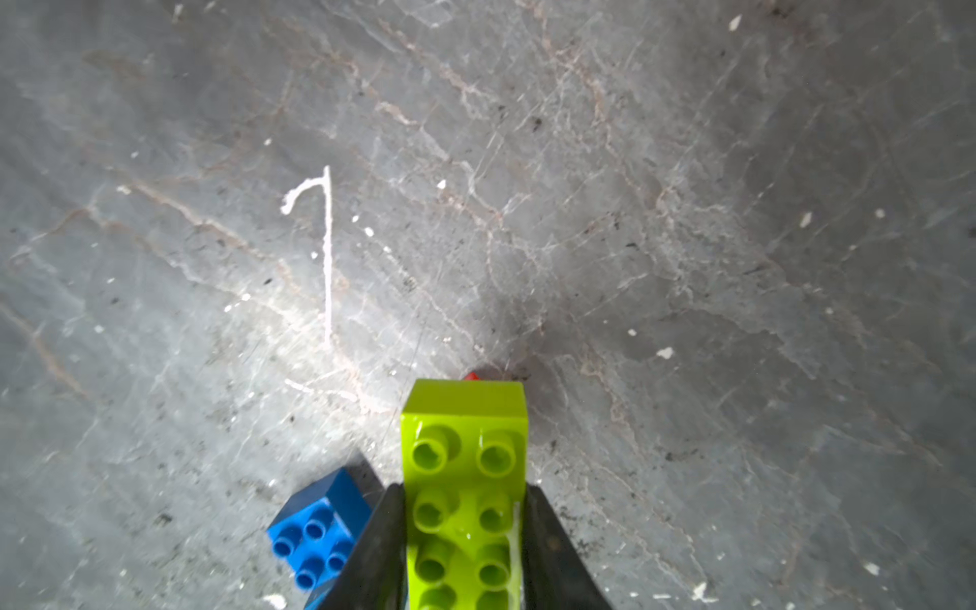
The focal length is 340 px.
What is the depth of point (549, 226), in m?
0.135
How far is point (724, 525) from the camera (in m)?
0.154
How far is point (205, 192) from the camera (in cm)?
13.7
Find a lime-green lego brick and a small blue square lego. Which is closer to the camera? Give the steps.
Lime-green lego brick: at (462, 420), depth ≈ 8.4 cm
Small blue square lego: at (320, 522), depth ≈ 13.9 cm
Compare the depths: 8.4 < 13.9
Answer: lime-green lego brick
